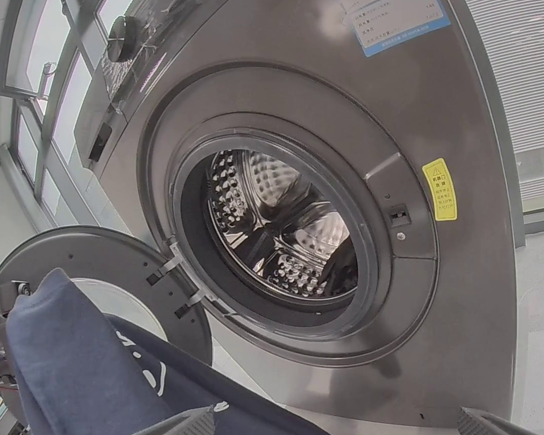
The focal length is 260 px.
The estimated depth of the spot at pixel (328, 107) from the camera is 22 cm.
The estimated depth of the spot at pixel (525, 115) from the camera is 58 cm.
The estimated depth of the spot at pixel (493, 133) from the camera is 15 cm.
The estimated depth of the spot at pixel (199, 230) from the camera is 45 cm.
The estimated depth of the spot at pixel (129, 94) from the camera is 33 cm.
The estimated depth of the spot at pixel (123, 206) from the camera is 49 cm.
